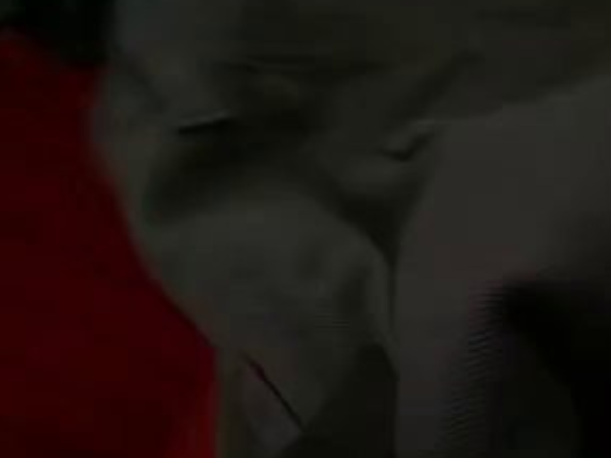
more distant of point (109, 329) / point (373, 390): point (109, 329)
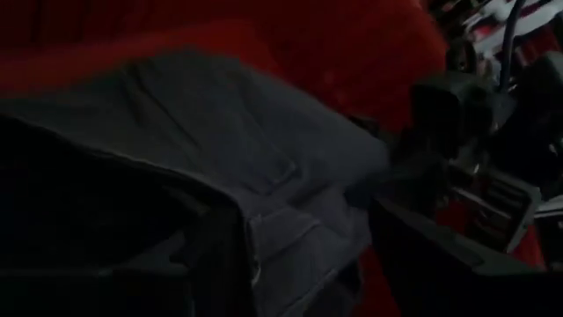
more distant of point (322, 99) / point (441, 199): point (322, 99)
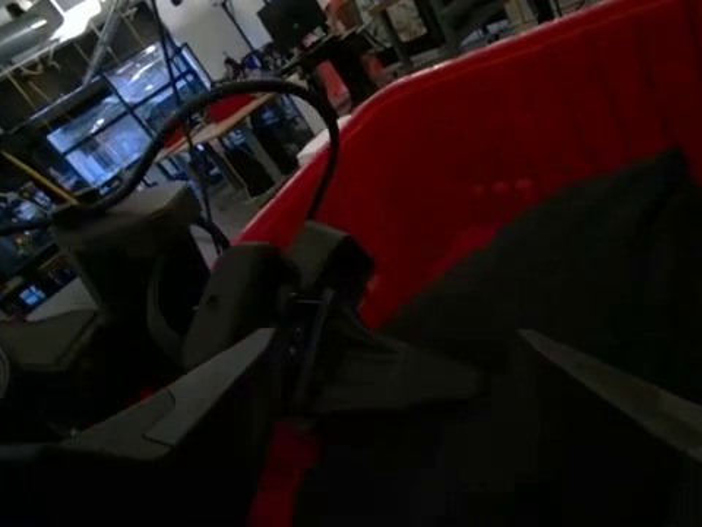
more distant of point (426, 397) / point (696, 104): point (696, 104)
